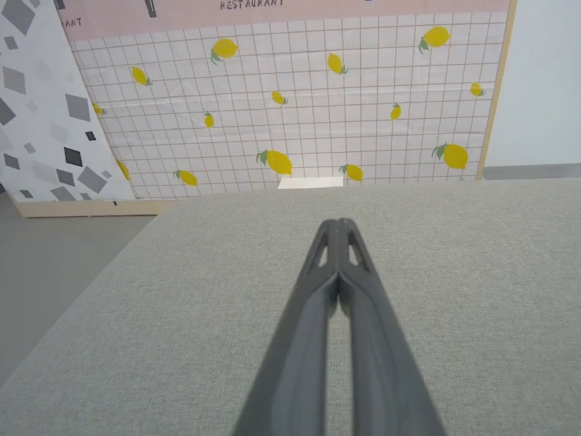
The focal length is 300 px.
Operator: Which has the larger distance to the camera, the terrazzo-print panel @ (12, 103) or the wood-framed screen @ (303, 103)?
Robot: terrazzo-print panel
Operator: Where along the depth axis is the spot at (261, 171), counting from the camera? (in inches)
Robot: 40.9
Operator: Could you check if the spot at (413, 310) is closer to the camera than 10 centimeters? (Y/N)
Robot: N
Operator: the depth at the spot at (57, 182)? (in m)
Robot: 1.204
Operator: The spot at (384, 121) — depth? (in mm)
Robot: 875
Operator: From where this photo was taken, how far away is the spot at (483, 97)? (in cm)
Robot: 78.9
